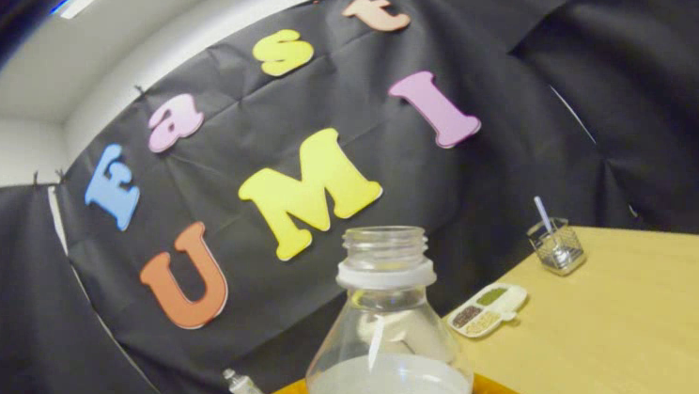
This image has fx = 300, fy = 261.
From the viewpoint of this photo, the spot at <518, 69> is 87.6 cm away.
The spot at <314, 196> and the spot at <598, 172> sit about 94.1 cm from each other.
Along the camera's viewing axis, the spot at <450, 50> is 91.8 cm out.
